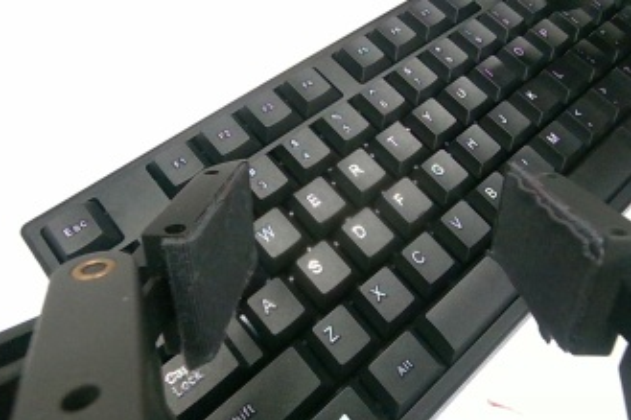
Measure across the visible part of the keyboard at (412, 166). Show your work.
True size ≈ 13.0 cm
Edges: (339, 42), (510, 331)
Size in pixels = √((510 - 339)² + (331 - 42)²) = 336 px
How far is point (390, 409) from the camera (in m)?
0.120
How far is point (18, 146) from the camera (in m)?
0.162
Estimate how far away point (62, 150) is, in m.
0.163
